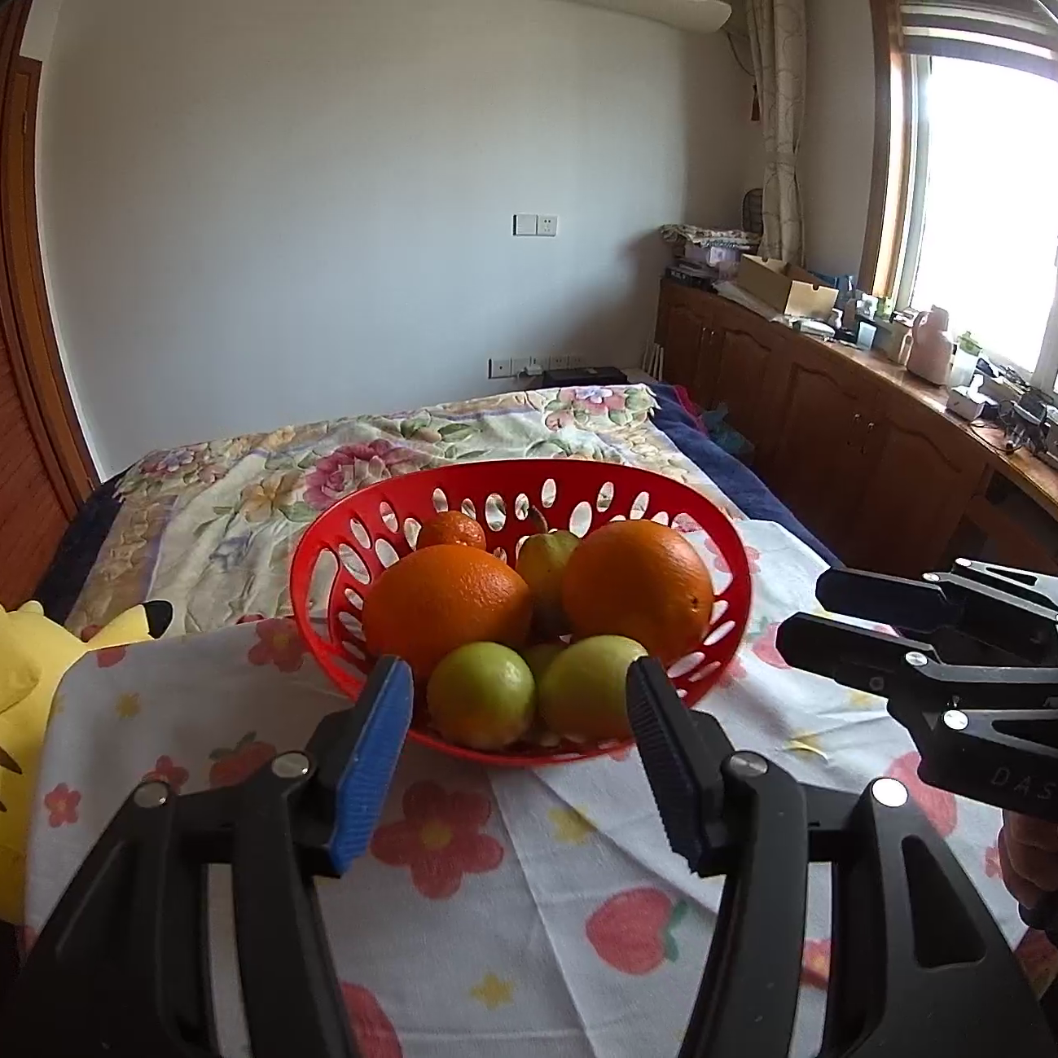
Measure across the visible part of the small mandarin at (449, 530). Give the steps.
Physical size ≈ 4.3 cm
Edges: (420, 530), (484, 531)
Apparent size = √((484 − 420)² + (531 − 530)²) = 64 px
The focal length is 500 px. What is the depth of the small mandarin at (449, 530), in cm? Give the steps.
Distance = focal length × physical size ÷ apparent size = 500 × 4.3 ÷ 64 = 33.6 cm
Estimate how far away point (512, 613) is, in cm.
26.1
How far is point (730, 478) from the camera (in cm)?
106.0
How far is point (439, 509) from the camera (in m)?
0.356
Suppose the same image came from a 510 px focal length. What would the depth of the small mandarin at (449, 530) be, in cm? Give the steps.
Distance = focal length × physical size ÷ apparent size = 510 × 4.3 ÷ 64 = 34.3 cm
